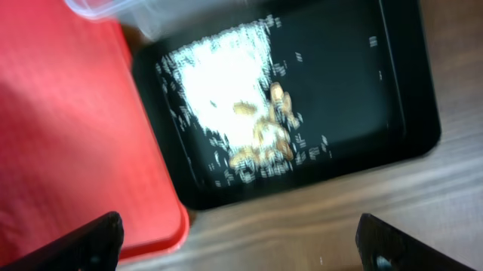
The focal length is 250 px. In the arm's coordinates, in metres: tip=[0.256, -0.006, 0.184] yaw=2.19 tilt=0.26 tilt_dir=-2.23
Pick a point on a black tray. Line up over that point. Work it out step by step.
Black tray: pixel (358, 86)
Spot straight below the gripper: (252, 136)
Gap right in the picture ≈ 0.111 m
Gap up in the picture ≈ 0.056 m
Picture right, in the arm's axes = (cos(yaw), sin(yaw)) = (cos(2.19), sin(2.19)) = (-0.580, 0.814)
Picture up, in the arm's axes = (-sin(yaw), cos(yaw)) = (-0.814, -0.580)
Move = gap right × picture right + gap up × picture up = 0.111 × (-0.580, 0.814) + 0.056 × (-0.814, -0.580) = (-0.110, 0.058) m
Target = tip + move = (0.256, -0.006) + (-0.110, 0.058) = (0.146, 0.052) m
Distance to move = √((-0.110)² + 0.058²) = 0.124 m
Lined up before moving (within 0.02 m)? 0.124 ≥ 0.02, so no
